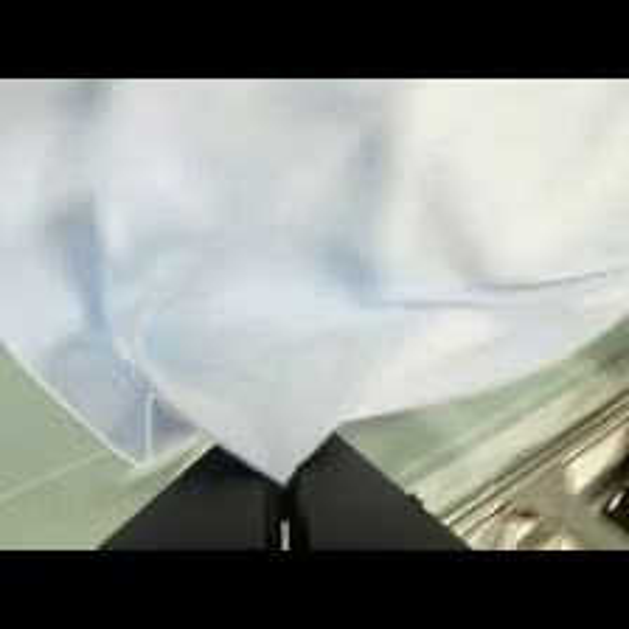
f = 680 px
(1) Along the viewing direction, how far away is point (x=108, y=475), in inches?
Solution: 10.5 inches from the camera.
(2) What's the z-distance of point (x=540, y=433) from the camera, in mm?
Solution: About 531 millimeters from the camera.
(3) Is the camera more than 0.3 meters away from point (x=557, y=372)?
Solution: Yes.
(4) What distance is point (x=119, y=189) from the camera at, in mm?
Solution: I'd estimate 198 millimeters.
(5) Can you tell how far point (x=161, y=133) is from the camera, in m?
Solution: That's 0.198 meters.
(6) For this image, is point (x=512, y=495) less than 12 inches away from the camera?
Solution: No.
